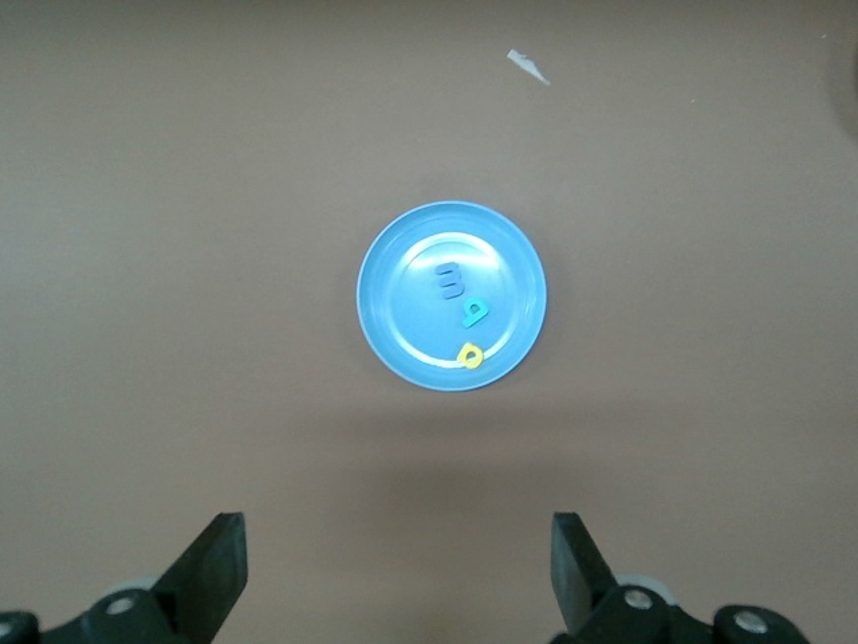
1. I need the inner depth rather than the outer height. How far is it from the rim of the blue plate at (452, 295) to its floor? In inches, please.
0.6
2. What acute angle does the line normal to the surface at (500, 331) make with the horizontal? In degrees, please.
86
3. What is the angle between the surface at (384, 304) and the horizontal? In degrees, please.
22
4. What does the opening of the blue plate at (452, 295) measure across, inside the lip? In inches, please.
7.3
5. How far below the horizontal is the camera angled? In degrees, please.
84
